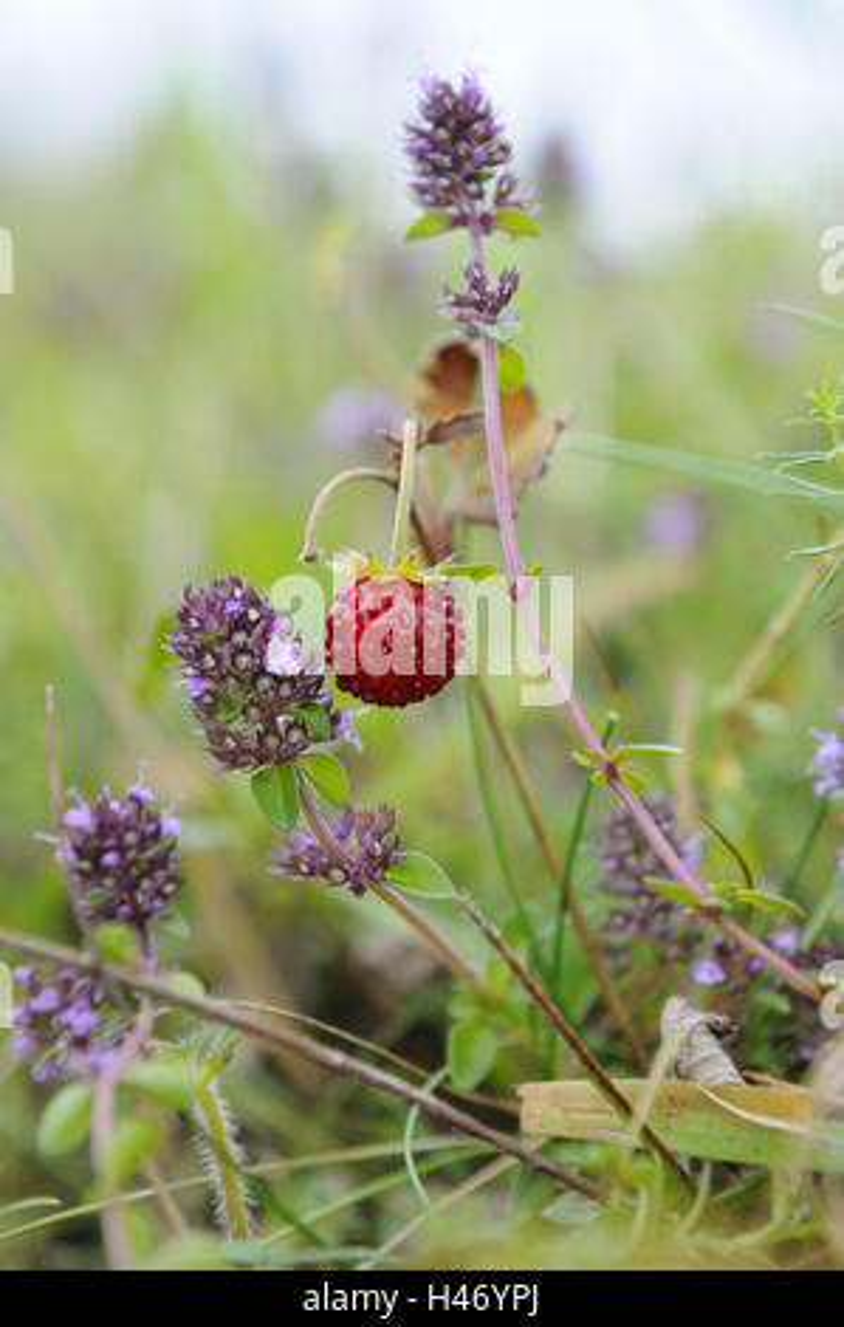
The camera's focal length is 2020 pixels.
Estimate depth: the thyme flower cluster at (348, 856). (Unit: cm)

17.4

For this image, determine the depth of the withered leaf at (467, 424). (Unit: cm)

19.5

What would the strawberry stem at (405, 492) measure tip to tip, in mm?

12

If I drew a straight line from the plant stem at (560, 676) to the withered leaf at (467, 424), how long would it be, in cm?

3.3

